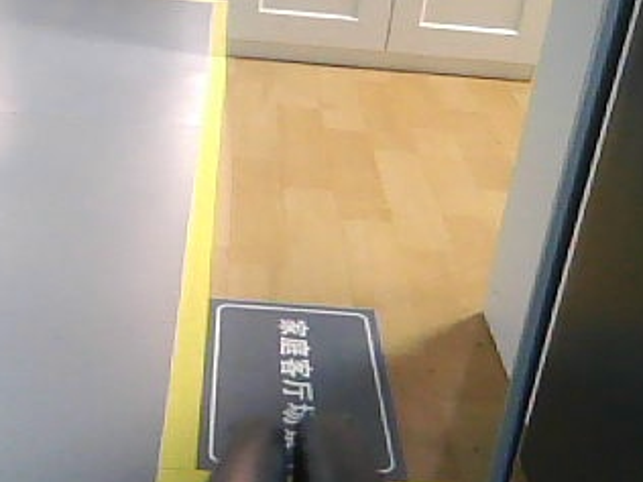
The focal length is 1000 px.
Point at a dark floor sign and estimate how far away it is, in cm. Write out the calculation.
Position in the image: (289, 365)
Opposite edges: (206, 382), (389, 394)
Size in pixels = sqrt((389 - 206)^2 + (394 - 382)^2) = 183 px
Real size ≈ 29.8 cm
Depth = focal length * real size / size in pixels = 1000 * 29.8 / 183 = 162.8 cm
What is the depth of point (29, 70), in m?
2.761
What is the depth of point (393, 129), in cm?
261.1
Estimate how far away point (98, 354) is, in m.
1.662
